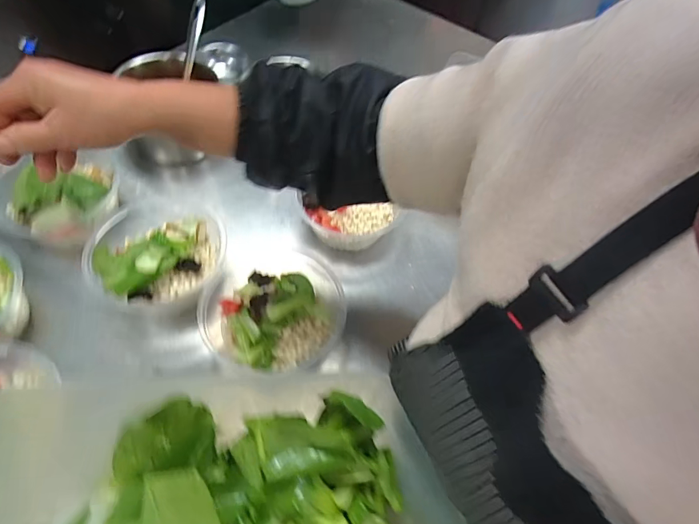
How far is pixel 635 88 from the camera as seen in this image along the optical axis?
198mm

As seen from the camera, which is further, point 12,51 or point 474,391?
point 12,51

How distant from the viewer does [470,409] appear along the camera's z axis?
256mm

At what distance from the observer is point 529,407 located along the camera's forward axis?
0.736ft

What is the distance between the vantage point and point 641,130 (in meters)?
0.19

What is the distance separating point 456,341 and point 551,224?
0.10 meters

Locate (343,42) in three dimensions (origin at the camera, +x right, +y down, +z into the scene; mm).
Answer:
(-16, -594, 1116)

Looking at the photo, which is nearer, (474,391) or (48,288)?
(474,391)

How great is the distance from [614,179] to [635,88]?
1.72 inches

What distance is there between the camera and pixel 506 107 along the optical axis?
24.4 centimetres

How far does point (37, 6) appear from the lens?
1177 mm

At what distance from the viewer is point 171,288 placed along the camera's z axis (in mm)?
501

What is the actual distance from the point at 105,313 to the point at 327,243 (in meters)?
0.33

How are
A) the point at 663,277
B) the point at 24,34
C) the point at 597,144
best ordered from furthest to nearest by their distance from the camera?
the point at 24,34 → the point at 597,144 → the point at 663,277

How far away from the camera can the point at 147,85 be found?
31.6cm

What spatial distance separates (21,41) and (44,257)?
1.06 meters

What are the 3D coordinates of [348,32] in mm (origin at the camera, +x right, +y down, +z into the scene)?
(-2, -609, 1095)

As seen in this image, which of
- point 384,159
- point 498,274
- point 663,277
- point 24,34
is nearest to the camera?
point 663,277

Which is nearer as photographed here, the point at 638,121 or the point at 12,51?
the point at 638,121

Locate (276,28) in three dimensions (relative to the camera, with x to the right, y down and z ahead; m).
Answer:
(-0.182, -0.579, 1.024)

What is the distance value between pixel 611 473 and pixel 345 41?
1.16 metres

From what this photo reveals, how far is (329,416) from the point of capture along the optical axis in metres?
0.38

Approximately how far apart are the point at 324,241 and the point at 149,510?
405 mm
